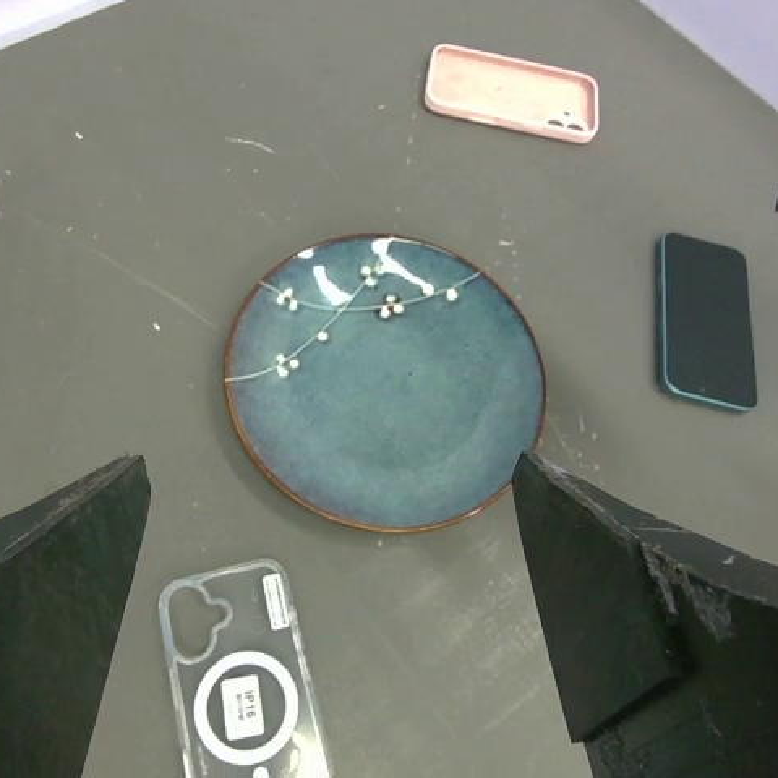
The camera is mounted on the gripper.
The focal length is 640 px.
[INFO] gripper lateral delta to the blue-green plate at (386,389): 39 mm right.
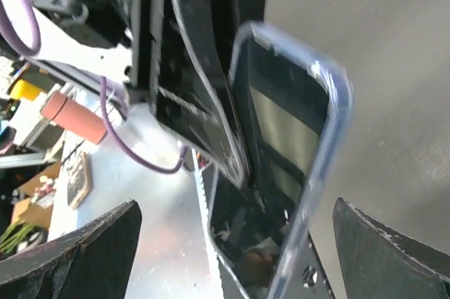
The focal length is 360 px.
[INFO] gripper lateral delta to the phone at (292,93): 23 mm right.
